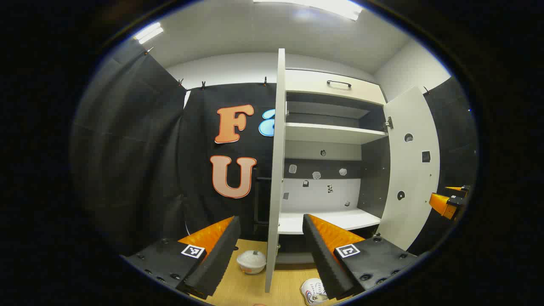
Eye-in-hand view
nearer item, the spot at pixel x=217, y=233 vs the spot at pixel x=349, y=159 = The spot at pixel x=217, y=233
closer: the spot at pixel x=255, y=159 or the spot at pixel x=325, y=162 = The spot at pixel x=325, y=162
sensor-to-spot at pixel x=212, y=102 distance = 1.00 m
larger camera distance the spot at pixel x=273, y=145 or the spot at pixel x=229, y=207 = The spot at pixel x=229, y=207
